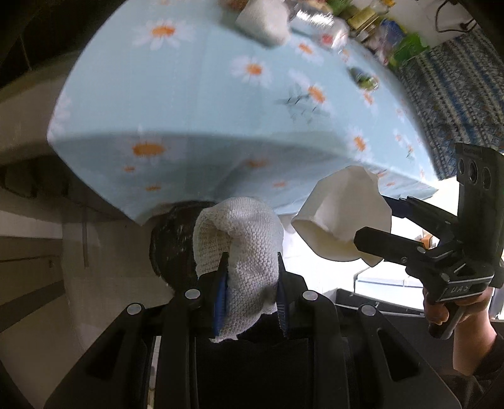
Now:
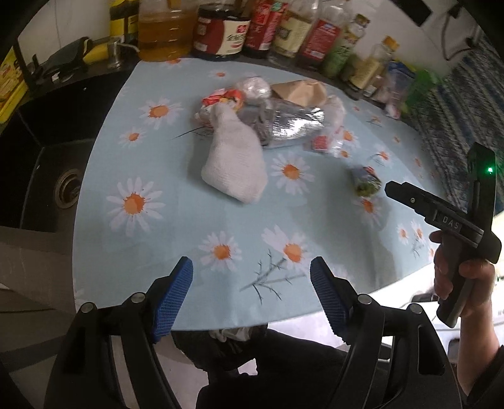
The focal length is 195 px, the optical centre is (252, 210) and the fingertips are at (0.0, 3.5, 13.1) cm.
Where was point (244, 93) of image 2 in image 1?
out of view
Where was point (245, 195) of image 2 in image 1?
[277, 36]
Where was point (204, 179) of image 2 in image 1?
[239, 22]
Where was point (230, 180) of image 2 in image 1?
[267, 20]
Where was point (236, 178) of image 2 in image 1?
[271, 21]
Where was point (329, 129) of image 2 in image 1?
[335, 32]
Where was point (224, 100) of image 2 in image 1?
out of view
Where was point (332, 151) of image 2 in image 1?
[336, 48]
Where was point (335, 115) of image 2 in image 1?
[339, 25]
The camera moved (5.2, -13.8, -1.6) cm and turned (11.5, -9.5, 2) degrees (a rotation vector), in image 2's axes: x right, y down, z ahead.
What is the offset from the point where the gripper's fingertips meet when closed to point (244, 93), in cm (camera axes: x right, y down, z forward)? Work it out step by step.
Match in image 1: out of view, so can't triangulate
Depth by eye ≈ 22.3 cm
Right of the camera ≈ -1.1 cm
Down from the camera ≈ -15.3 cm
Offset = (right, down, depth) − fingertips = (-1.1, -15.3, 22.3) − (0.0, 3.5, 13.1) = (-1.1, -18.8, 9.2) cm
Would closing now pinch that exact spot? no
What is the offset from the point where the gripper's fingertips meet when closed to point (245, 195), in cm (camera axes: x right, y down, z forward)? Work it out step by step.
Match in image 1: (277, 36)
Lens distortion: too large to triangulate
Depth by eye ≈ 18.6 cm
Right of the camera = (x − centre x) × depth / focal length = (245 − 252) × 18.6 / 195 = -0.7 cm
Down from the camera = (y − centre y) × depth / focal length = (195 − 210) × 18.6 / 195 = -1.4 cm
Offset = (right, down, depth) − fingertips = (-0.7, -1.4, 18.6) − (0.0, 3.5, 13.1) = (-0.7, -4.9, 5.5) cm
Would closing now pinch that exact spot? no
